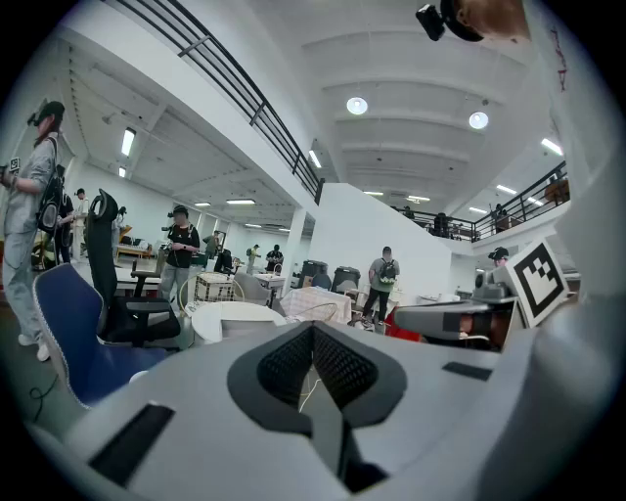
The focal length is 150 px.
1. Estimate depth: the table at pixel (226, 315). [m]
0.56 metres.
2. For this photo, is the spot at (385, 281) or the spot at (354, 198) closer to the camera?
The spot at (385, 281).
3. So how far away from us is the spot at (335, 156) in this picture? [m]
5.33 metres.
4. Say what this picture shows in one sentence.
It shows a gripper's view of a bright, open workspace where several people are standing among chairs and tables.
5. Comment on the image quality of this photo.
Strong fisheye distortion with dark corners
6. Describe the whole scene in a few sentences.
A wide fisheye view shows a large white indoor hall with a railed upper level and ceiling lights. Several people, many wearing dark caps, stand around among chairs and tables. In the foreground is a grey gripper with black textured fingers, and a black-and-white square marker is on the right.
7. Quick one: depth of the spot at (293, 238)? [m]
3.76 metres.
